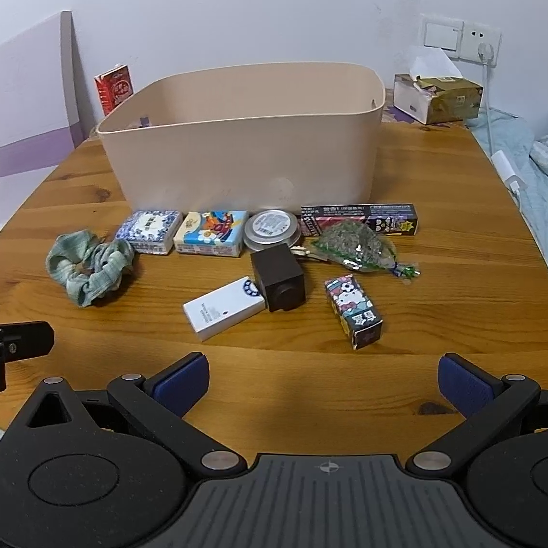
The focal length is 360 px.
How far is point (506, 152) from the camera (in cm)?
58.8
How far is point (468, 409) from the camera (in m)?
0.105
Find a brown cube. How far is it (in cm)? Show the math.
Position in the image: (279, 283)
Endpoints: (270, 247), (289, 310)
Span in the image = sqrt((289 - 270)^2 + (310 - 247)^2) = 66 px
True span ≈ 5.3 cm
Depth = focal length * true span / span in the image = 360 * 5.3 / 66 = 28.9 cm
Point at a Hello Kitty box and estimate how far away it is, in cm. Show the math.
Position in the image: (354, 313)
Endpoints: (339, 277), (372, 343)
Span in the image = sqrt((372 - 339)^2 + (343 - 277)^2) = 74 px
True span ≈ 5.6 cm
Depth = focal length * true span / span in the image = 360 * 5.6 / 74 = 27.2 cm
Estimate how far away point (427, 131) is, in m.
0.528
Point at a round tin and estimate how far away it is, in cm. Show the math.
Position in the image: (271, 230)
Endpoints: (244, 233), (299, 225)
Span in the image = sqrt((299 - 244)^2 + (233 - 225)^2) = 56 px
True span ≈ 5.1 cm
Depth = focal length * true span / span in the image = 360 * 5.1 / 56 = 32.8 cm
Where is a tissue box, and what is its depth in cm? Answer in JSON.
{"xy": [435, 98], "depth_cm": 50.9}
